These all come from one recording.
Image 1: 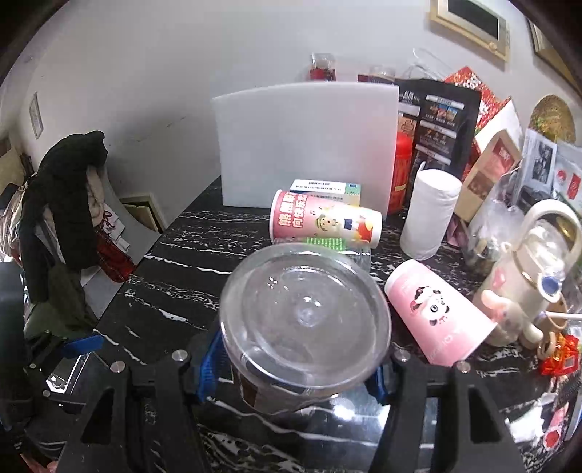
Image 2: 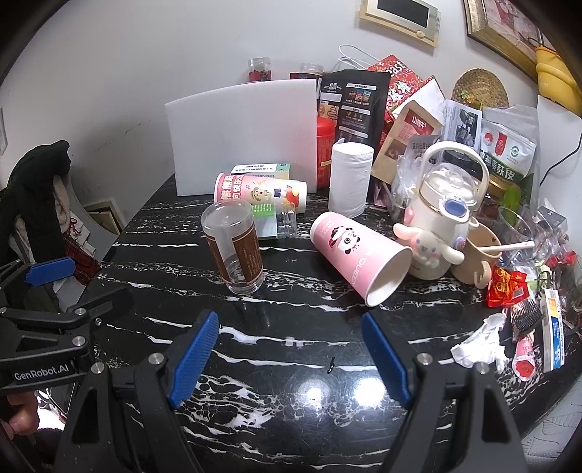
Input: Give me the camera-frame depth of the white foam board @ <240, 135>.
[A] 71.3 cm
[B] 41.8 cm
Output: B
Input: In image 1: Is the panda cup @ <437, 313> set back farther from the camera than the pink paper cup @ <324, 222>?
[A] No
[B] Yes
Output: A
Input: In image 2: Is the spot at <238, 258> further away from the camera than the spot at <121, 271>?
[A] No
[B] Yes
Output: A
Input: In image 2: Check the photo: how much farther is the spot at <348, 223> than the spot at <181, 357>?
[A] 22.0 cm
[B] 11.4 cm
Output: A
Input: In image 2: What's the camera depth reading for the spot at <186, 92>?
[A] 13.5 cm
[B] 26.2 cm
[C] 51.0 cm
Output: C
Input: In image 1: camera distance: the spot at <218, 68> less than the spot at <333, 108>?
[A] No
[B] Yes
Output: A
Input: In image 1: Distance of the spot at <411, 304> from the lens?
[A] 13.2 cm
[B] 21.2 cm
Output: B
